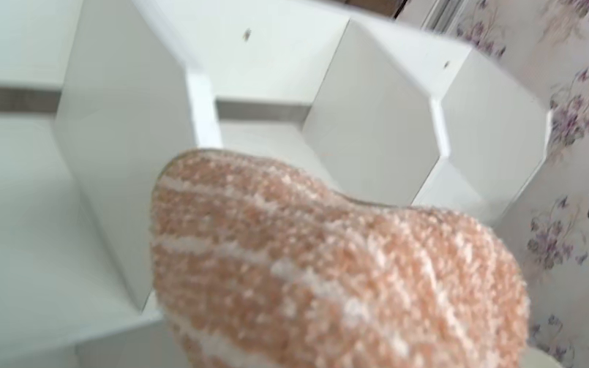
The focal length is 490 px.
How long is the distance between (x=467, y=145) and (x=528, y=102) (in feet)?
0.272

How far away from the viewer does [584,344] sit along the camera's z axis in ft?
2.559

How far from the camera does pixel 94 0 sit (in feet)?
0.924

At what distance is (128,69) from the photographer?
0.862 feet

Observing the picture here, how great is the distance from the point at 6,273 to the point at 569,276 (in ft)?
2.703

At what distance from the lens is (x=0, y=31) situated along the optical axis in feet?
0.941

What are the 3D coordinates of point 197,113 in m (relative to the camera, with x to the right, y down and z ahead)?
(-0.039, -0.029, 0.226)

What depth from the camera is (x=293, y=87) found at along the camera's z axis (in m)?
0.424

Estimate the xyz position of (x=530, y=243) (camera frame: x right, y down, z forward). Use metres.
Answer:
(0.439, 0.106, 0.850)

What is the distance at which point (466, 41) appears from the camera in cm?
92.0

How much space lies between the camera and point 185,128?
23.0 cm

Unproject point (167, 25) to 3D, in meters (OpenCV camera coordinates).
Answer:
(-0.057, -0.071, 0.252)

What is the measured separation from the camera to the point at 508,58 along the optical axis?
0.860 m

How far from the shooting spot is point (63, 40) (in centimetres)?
30.0
